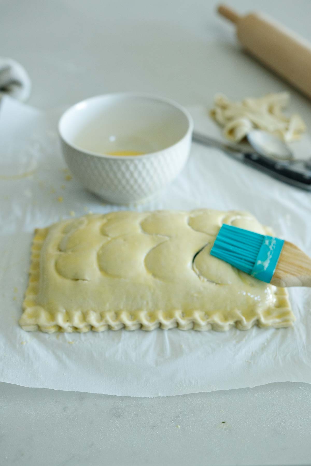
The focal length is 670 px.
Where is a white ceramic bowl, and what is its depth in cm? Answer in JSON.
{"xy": [121, 135], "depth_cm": 74.3}
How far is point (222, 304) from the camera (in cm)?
56.4
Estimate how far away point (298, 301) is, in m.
0.594
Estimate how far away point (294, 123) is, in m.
0.837
